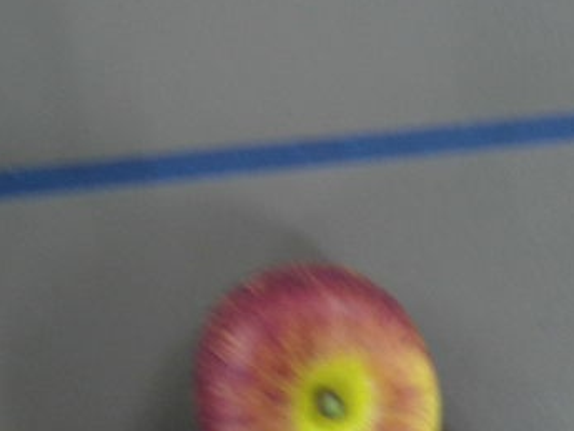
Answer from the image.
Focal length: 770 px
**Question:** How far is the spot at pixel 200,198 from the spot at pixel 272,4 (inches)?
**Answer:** 2.7 in

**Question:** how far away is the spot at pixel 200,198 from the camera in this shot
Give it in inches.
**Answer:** 9.8 in

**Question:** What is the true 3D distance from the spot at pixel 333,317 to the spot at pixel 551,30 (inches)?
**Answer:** 4.9 in

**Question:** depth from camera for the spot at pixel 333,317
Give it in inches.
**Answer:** 8.5 in

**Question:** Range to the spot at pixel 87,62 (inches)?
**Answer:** 9.6 in

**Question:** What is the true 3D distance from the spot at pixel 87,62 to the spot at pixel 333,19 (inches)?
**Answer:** 3.2 in

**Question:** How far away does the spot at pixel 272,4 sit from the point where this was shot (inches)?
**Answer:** 9.8 in

